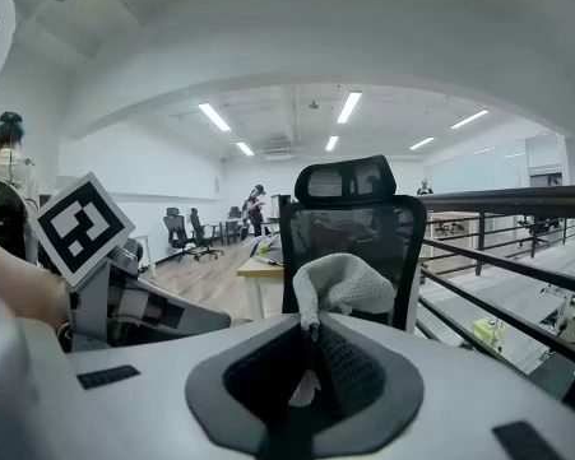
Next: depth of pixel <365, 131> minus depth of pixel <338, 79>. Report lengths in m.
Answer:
3.00 m
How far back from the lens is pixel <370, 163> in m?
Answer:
0.58 m
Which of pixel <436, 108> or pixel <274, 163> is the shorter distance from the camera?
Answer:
Pixel <436, 108>
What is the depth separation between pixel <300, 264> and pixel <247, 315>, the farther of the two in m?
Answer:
1.11 m
